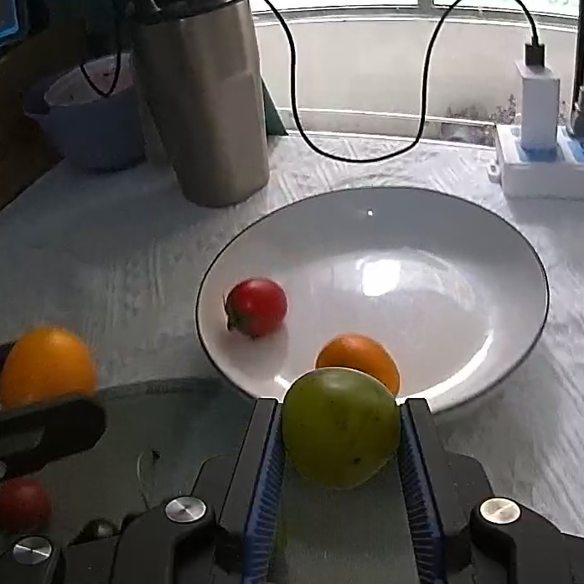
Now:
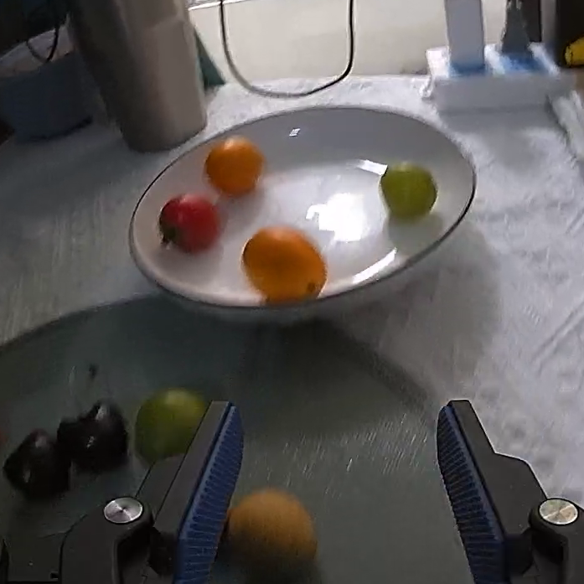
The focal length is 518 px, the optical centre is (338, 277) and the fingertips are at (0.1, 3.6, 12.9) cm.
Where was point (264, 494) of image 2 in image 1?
out of view
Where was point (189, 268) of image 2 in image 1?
[254, 356]
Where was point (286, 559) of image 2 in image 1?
out of view
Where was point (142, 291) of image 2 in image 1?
[203, 371]
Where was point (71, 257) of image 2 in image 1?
[126, 317]
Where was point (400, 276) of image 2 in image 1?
[475, 399]
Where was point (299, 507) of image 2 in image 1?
out of view
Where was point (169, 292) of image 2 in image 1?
[234, 385]
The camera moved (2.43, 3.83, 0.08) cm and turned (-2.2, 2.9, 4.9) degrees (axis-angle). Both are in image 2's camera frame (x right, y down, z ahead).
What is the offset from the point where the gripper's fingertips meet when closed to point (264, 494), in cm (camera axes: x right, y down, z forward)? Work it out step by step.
In image 1: out of view, so can't triangulate
Depth ≈ 14.8 cm
Right of the camera ≈ -2.3 cm
Down from the camera ≈ 6.7 cm
From the fingertips = (right, down, depth) - fingertips = (-2.3, 6.7, 14.8) - (0.1, 3.6, 12.9) = (-2.4, 3.1, 1.9) cm
Between the fingers? no
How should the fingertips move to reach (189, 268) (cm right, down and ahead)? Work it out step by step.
In image 1: (254, 356)
Lens distortion: small
With the camera's turn undone = (254, 356) rotated by (2.2, -2.9, -4.9) degrees = (234, 344)
Disparity in y = 344 - 268 = 76 px
Pixels from centre = 344 - 277 = 67 px
Depth = (focal length * move down - pixels from centre * move ahead) / disparity = (518 * 3.83 - 67 * 0.08) / 76 = (1983.94 - 5.36) / 76 = 1978.58 / 76 = 26.0 cm
Right of the camera ≈ -7.7 cm
Down from the camera ≈ -0.4 cm
From the fingertips = (right, down, depth) - fingertips = (-7.7, -0.4, 26.0) - (0.1, 3.6, 12.9) = (-7.8, -4.0, 13.1) cm
Between the fingers? no
